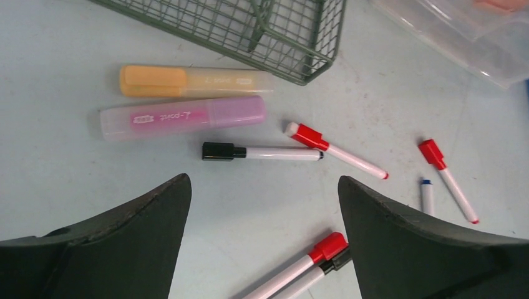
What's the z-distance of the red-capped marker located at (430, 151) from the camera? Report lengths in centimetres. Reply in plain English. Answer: The depth of the red-capped marker located at (430, 151) is 28.0 centimetres.
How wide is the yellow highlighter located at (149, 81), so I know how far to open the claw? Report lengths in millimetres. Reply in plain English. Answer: The width across the yellow highlighter located at (149, 81) works out to 23 millimetres.
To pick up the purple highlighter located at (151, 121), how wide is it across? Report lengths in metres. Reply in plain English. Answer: The breadth of the purple highlighter located at (151, 121) is about 0.022 metres.
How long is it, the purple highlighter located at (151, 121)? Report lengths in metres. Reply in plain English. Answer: The longest side of the purple highlighter located at (151, 121) is approximately 0.118 metres.
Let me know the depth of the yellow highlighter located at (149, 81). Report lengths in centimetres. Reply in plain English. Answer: The z-distance from the camera to the yellow highlighter located at (149, 81) is 19.0 centimetres.
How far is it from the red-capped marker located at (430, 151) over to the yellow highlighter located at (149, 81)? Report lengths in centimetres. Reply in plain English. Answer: Taking depth into account, the red-capped marker located at (430, 151) and the yellow highlighter located at (149, 81) are 27.6 centimetres apart.
